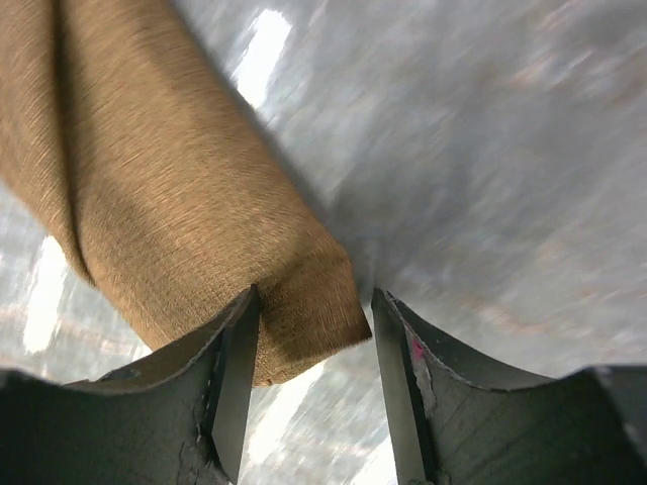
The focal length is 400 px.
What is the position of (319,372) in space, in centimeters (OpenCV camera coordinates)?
(-0.1, 5.6, 17.1)

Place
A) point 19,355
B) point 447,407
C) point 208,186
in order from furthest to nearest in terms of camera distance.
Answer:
point 19,355 → point 208,186 → point 447,407

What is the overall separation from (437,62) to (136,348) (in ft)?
0.57

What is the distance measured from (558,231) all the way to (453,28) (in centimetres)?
7.4

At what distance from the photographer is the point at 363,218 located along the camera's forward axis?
5.57 inches

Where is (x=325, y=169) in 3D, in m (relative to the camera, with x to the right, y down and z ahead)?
(0.001, -0.026, 0.137)

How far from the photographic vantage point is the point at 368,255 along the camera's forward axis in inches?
5.77

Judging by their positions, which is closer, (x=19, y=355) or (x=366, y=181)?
(x=366, y=181)

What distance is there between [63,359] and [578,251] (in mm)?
232

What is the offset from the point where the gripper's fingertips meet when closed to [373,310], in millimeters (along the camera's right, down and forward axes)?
(22, 5, 2)

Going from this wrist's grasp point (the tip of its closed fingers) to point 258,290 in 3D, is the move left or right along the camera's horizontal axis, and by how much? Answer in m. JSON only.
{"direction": "left", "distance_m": 0.021}

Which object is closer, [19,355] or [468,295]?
[468,295]

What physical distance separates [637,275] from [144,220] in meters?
0.17

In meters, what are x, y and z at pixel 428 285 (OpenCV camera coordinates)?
(0.040, 0.016, 0.148)

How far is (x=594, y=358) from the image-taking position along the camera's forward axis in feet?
0.49

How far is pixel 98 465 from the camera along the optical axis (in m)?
0.05

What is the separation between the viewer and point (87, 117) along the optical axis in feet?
0.46

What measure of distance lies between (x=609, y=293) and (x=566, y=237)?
27 millimetres

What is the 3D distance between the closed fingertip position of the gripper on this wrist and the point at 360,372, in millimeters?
43

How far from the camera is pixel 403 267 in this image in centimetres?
14.6

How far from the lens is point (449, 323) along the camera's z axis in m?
0.15

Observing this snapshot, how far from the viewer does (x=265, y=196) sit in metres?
0.14

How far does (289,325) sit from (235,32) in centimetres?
10.1

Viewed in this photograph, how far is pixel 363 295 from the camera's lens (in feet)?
0.51

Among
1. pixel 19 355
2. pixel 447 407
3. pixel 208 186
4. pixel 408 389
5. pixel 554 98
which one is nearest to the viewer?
pixel 447 407

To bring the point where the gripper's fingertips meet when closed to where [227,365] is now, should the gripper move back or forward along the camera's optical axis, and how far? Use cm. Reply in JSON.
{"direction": "back", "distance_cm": 5.1}

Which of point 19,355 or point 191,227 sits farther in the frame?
point 19,355
